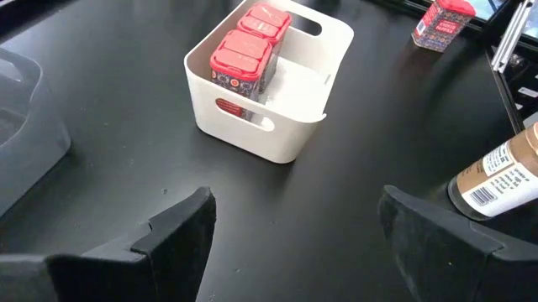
By how much should the gripper move forward to bring its tips level with the red blocky spice container near (266, 21), in m? No need to be exact.
Approximately 0.23m.
what's the in-plane offset to the red blocky spice container near (266, 21) from the tool tip's line
Answer in m. No need to be exact.
Left by 0.02m; up by 0.09m.
